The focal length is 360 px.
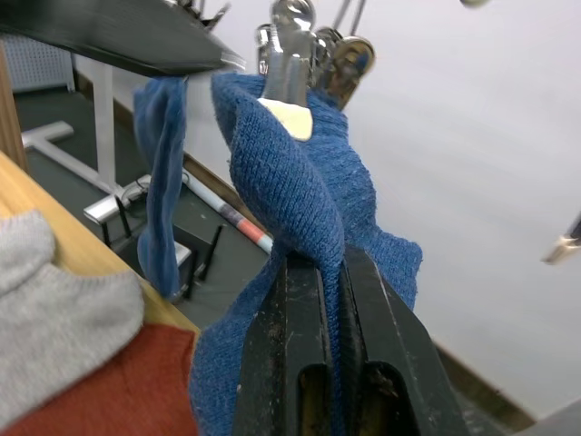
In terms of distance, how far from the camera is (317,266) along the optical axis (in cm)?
8.1

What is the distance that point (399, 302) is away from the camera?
2.81 inches

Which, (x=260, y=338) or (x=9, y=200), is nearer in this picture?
(x=260, y=338)

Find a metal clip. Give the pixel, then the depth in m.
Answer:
(288,46), 0.127 m

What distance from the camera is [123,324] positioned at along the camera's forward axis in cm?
23.7

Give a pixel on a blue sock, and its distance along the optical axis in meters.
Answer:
(300, 172), 0.082 meters

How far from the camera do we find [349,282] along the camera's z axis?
7.6 cm

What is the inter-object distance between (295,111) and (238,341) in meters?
0.077

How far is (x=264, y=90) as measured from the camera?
124 millimetres

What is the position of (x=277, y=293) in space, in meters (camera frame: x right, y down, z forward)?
(-0.003, 0.017, 0.075)

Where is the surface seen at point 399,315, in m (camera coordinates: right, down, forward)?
(0.021, 0.020, 0.069)

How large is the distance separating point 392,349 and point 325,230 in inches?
1.20

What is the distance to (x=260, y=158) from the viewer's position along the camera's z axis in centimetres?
8.1

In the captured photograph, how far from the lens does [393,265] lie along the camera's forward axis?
4.89 inches

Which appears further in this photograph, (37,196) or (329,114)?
(37,196)

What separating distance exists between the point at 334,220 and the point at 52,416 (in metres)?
0.209

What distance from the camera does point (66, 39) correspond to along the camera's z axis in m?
0.096

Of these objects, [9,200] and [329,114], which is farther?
[9,200]

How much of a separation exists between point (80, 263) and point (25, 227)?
5.0 centimetres
